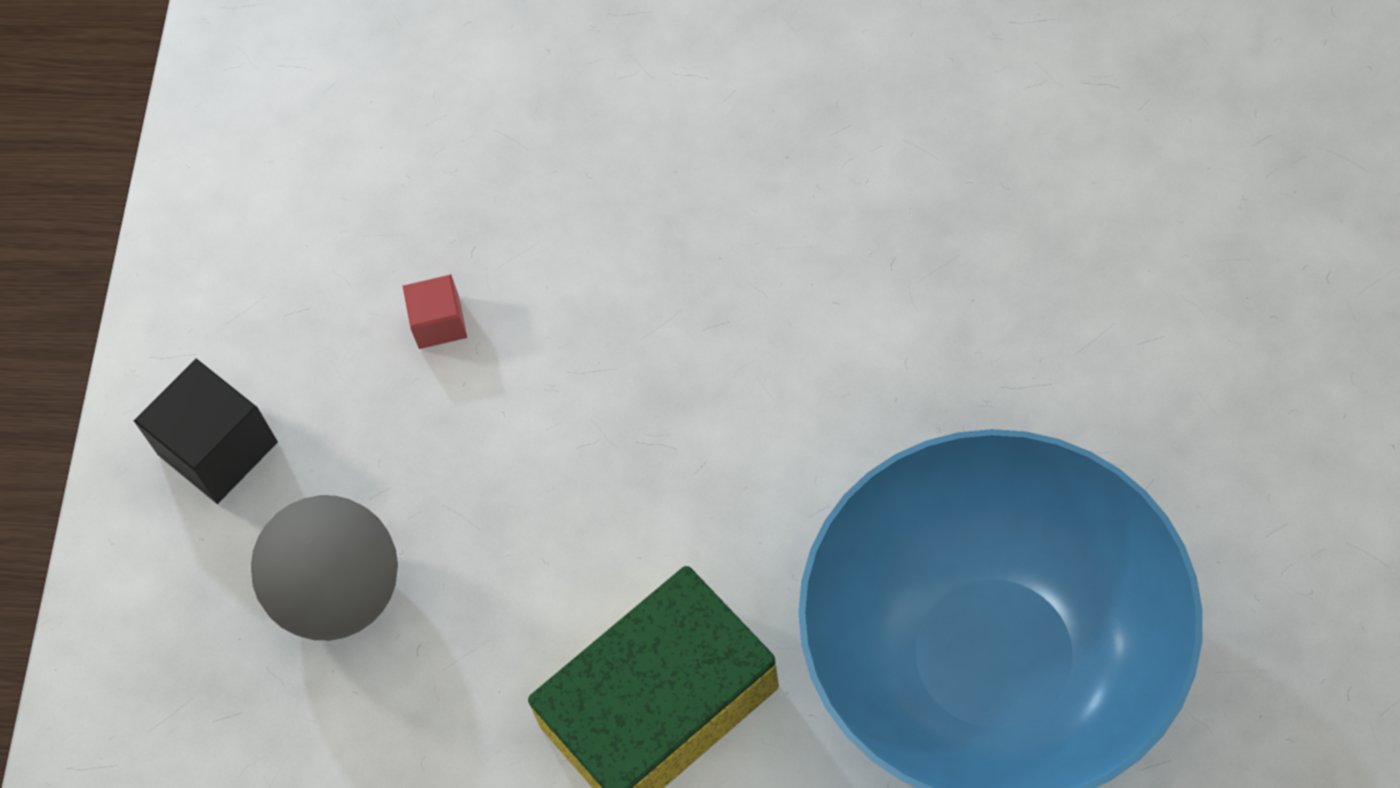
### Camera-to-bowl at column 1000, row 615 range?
approximately 103.2 cm

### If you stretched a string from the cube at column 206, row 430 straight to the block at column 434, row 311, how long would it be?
approximately 12.4 cm

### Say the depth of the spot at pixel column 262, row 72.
approximately 119.8 cm

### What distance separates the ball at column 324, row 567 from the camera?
approximately 100.2 cm

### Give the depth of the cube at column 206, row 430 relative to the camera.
approximately 106.1 cm

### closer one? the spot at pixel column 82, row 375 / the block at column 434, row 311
the block at column 434, row 311

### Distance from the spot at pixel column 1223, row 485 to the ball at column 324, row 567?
approximately 41.7 cm

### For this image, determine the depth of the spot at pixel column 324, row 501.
approximately 102.3 cm

